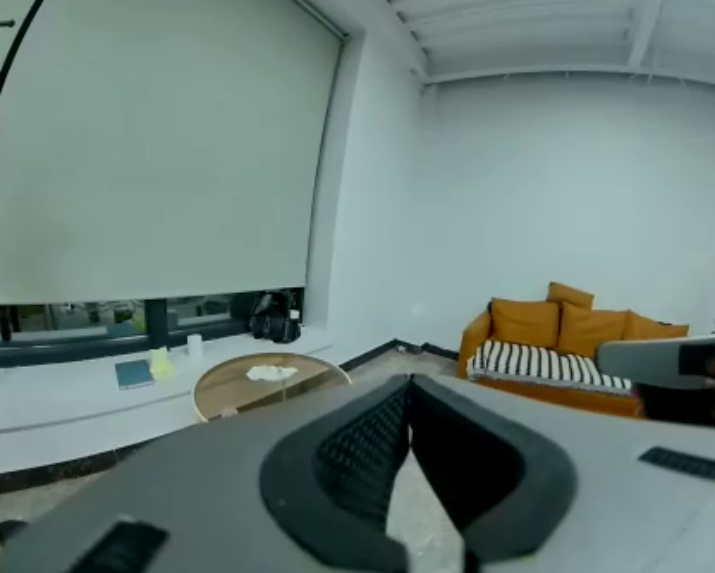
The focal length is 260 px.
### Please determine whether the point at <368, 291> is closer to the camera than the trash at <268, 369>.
No

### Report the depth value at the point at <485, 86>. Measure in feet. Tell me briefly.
Approximately 5.9 ft.

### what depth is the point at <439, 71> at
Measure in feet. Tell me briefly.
Depth: 6.2 ft.

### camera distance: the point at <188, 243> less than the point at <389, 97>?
Yes

